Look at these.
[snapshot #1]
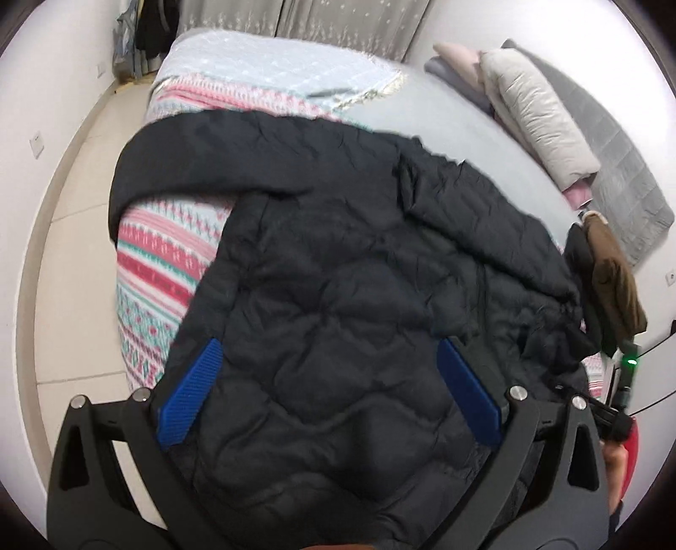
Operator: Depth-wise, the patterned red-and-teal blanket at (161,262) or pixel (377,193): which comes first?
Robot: patterned red-and-teal blanket at (161,262)
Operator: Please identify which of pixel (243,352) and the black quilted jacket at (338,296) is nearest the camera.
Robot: pixel (243,352)
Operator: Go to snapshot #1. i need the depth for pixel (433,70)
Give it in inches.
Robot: 50.4
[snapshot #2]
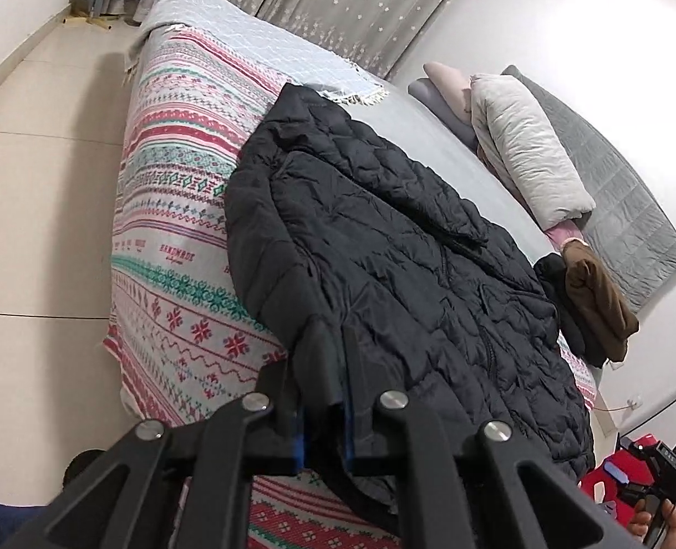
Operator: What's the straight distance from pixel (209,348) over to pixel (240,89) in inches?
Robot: 16.3
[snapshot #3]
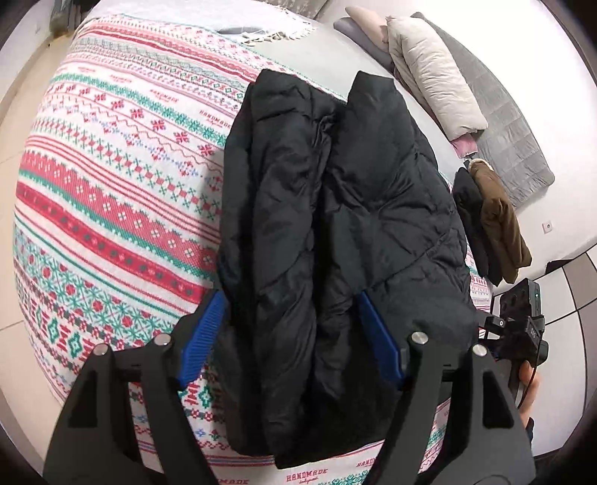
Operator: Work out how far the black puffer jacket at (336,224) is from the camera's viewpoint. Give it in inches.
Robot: 5.0
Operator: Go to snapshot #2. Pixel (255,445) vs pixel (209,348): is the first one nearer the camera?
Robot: yep
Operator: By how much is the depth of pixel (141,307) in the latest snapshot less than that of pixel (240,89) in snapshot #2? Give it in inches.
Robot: 12.9
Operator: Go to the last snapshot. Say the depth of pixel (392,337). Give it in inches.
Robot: 3.2
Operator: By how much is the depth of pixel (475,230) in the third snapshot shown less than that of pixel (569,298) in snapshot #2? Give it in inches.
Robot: 6.5
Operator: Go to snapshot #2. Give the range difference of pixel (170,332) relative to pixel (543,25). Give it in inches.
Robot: -58.3
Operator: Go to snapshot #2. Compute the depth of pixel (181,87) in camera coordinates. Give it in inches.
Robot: 13.9
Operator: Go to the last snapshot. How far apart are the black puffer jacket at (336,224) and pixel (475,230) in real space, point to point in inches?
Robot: 23.8
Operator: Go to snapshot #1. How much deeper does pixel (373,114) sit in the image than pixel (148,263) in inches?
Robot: 13.8
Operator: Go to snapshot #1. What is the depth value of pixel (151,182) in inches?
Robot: 8.4
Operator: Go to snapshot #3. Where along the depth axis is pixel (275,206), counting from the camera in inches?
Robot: 4.5
